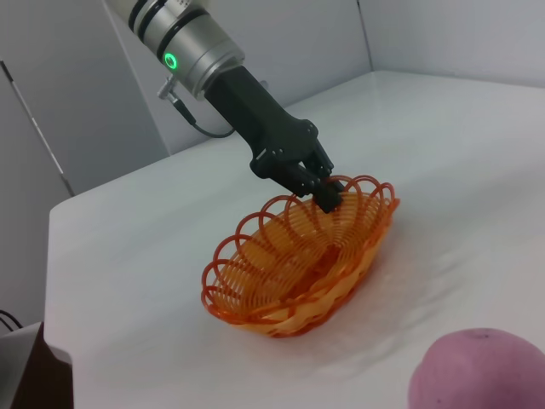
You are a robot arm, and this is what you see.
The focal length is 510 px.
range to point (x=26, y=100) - 42.3 in
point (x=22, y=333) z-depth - 35.9 in
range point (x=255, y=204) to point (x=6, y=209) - 31.4 in
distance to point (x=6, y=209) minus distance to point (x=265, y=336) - 30.4 in
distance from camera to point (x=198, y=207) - 23.9 in
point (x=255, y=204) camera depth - 22.2 in
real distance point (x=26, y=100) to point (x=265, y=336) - 36.8 in
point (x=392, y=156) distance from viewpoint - 22.1 in
